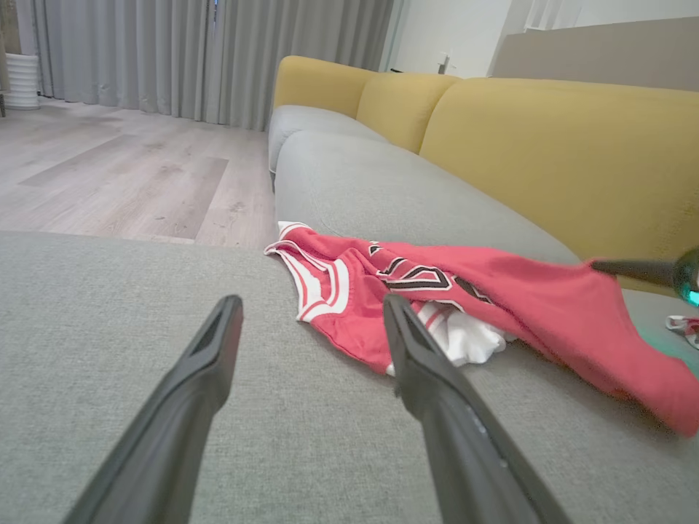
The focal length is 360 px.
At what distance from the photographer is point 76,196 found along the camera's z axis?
4.034 ft

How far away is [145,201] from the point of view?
132.9cm

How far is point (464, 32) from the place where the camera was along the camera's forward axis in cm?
199.7

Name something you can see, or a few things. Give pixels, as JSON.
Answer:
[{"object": "long sofa", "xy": [309, 124]}]

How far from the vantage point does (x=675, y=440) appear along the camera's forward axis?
0.795 feet

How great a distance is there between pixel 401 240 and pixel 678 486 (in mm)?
441

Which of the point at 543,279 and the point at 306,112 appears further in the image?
the point at 306,112

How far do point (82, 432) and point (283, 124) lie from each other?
181.2 cm

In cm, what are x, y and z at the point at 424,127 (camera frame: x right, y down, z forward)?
(32.5, -59.0, 163.5)

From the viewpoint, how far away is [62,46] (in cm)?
266.6

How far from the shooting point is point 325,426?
0.609 feet

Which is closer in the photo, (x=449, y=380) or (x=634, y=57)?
(x=449, y=380)

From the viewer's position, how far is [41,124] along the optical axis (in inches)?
79.09

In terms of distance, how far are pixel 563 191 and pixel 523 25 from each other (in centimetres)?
124.2

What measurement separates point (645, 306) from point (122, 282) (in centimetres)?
60.7

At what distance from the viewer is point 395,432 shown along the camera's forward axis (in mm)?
194

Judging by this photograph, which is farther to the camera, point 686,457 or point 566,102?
point 566,102

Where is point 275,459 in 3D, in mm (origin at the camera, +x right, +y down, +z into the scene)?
(-35, 95, 163)
